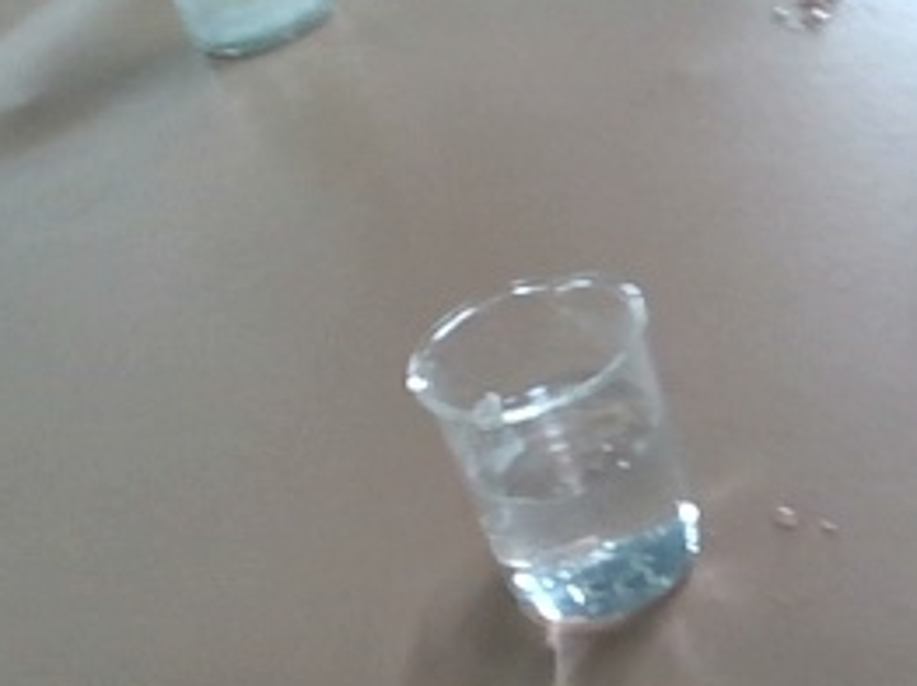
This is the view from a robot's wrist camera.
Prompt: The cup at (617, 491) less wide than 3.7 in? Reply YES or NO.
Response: YES

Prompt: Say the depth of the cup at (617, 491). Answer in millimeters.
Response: Estimated at 271 mm.

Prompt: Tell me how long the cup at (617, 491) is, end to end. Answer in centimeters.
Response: About 7.4 cm.

